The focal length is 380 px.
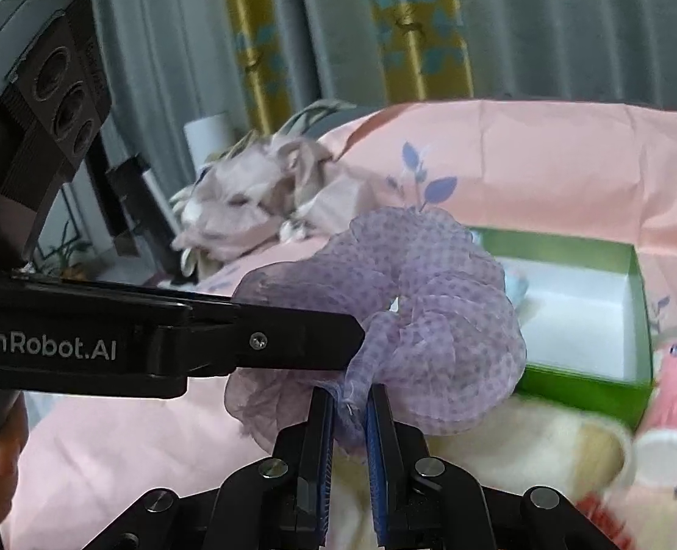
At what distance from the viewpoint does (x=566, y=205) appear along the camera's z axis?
46.8 centimetres

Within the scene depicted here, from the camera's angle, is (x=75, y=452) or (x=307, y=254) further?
(x=307, y=254)

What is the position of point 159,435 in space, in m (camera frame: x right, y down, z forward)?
(-0.162, 0.141, 0.288)

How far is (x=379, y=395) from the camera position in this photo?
4.03 inches

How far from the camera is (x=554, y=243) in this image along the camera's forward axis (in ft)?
1.10

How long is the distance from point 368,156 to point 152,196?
94.7 centimetres

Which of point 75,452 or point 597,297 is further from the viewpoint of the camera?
point 597,297

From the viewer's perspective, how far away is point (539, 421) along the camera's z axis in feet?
0.51

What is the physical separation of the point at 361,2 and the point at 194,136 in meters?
0.65

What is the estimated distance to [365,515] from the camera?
6.09 inches

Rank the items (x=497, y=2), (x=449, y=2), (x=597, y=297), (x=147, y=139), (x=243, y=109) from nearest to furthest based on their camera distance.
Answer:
(x=597, y=297) < (x=497, y=2) < (x=449, y=2) < (x=243, y=109) < (x=147, y=139)

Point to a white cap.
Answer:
[669, 460]

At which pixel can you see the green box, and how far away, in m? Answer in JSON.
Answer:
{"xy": [583, 381], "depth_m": 0.174}

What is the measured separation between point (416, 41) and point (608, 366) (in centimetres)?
89.4

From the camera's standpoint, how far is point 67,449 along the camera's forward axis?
275 mm

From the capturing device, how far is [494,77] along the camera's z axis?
0.83 m

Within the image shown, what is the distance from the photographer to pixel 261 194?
0.59 meters

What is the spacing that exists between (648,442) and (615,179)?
0.42 metres

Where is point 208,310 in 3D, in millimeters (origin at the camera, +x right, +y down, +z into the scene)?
(-30, 8, 85)
